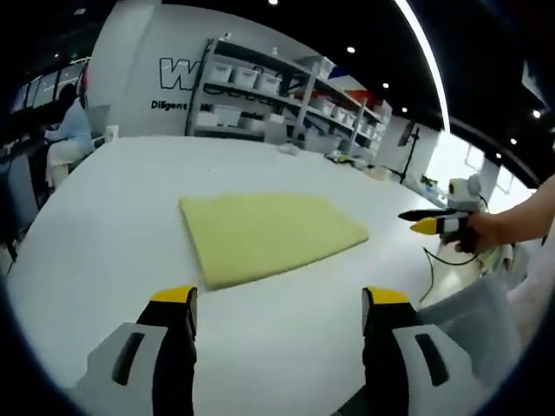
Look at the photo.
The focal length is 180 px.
Prompt: what's the real distance the desk at [130, 199] to the folded yellow garment at [265, 233]
Give it in meters.
Response: 0.284 m

Prompt: Depth of the desk at [130, 199] from the viewer? Give it in meters.
Response: 0.277 m

Prompt: Could you estimate how far the point at [406, 167] is from the camera? Give it in meters.
Response: 1.849 m

Prompt: Please give distance of the point at [277, 66] from the point at [412, 275]. Give it in meters.
Response: 2.942 m

Prompt: Ranking the folded yellow garment at [265, 233] and the point at [204, 250] by distance from the camera, which comes out farther?
Response: The folded yellow garment at [265, 233]

